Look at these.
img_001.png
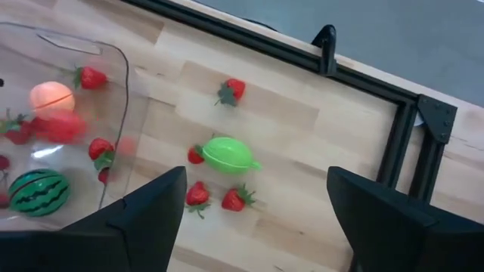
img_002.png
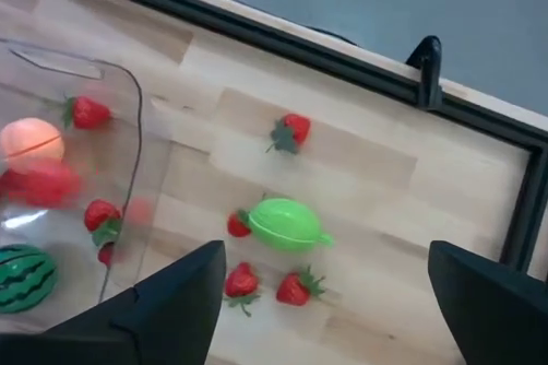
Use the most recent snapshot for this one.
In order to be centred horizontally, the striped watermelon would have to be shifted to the right.
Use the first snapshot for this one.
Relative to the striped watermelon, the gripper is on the right.
